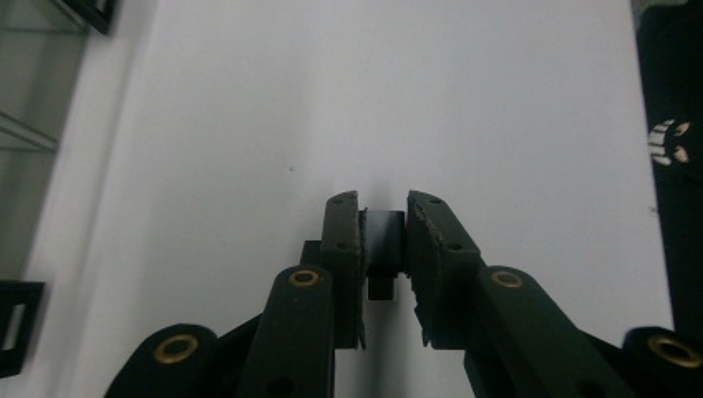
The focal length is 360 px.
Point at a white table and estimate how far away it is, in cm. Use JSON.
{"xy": [398, 92], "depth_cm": 13.7}
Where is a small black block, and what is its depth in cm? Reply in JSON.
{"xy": [383, 229], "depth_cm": 9.6}
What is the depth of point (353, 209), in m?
0.092
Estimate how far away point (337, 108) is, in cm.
13.5
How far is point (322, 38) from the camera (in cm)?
14.2
